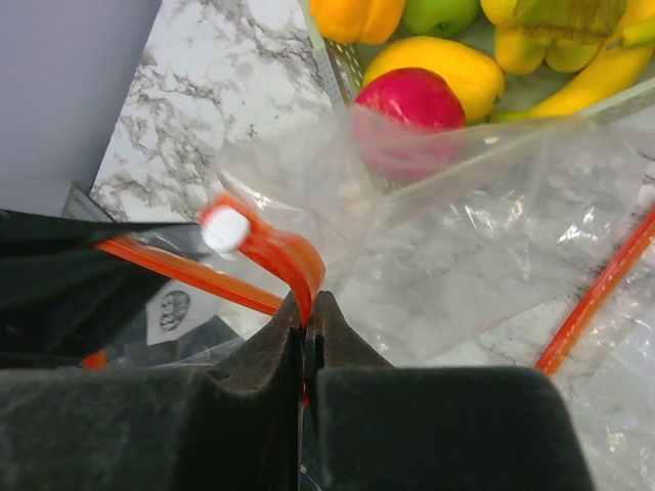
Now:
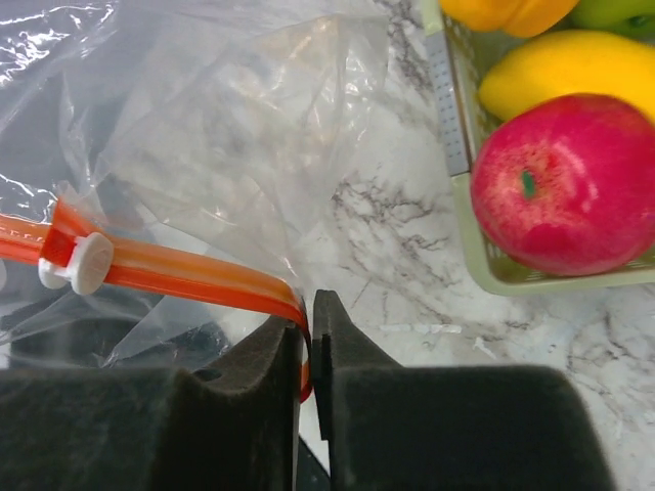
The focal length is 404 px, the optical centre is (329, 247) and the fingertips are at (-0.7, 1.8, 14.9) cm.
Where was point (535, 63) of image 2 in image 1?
[388, 60]
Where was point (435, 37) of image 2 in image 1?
[322, 51]
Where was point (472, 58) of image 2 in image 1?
[356, 65]
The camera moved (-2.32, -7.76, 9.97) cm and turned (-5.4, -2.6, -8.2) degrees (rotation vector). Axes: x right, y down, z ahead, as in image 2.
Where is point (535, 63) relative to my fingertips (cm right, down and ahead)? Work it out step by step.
Same point in image 1: (388, 60)
Lens distortion: small
Without the rotation = (388, 60) rotated by (5.4, 2.6, 8.2) degrees = (441, 22)
Shift in x = 441 − 535 = -94 px
Pixels from centre = 441 − 329 = 112 px
Depth = (focal length × move right − pixels from centre × move ahead) ÷ shift = (404 × (-2.32) − 112 × 9.97) ÷ (-94) = (-937.28 − 1116.64) ÷ (-94) = -2053.92 ÷ (-94) = 21.9 cm
Right of the camera ≈ 11.3 cm
Down from the camera ≈ -10.1 cm
Offset = (right, down, depth) − fingertips = (11.3, -10.1, 21.9) − (-0.7, 1.8, 14.9) = (12.0, -11.9, 7.0) cm
Between the fingers? no
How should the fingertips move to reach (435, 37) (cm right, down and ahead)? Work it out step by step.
Same point in image 1: (322, 51)
Lens distortion: small
Without the rotation = (322, 51) rotated by (5.4, 2.6, 8.2) degrees = (373, 4)
Shift in x = 373 − 435 = -62 px
Pixels from centre = 373 − 329 = 44 px
Depth = (focal length × move right − pixels from centre × move ahead) ÷ shift = (404 × (-2.32) − 44 × 9.97) ÷ (-62) = (-937.28 − 438.68) ÷ (-62) = -1375.96 ÷ (-62) = 22.2 cm
Right of the camera = (x − centre x) × depth ÷ focal length = (435 − 329) × 22.2 ÷ 404 = 5.8 cm
Down from the camera = (y − centre y) × depth ÷ focal length = (37 − 247) × 22.2 ÷ 404 = -11.5 cm
Offset = (right, down, depth) − fingertips = (5.8, -11.5, 22.2) − (-0.7, 1.8, 14.9) = (6.5, -13.3, 7.3) cm
Between the fingers? no
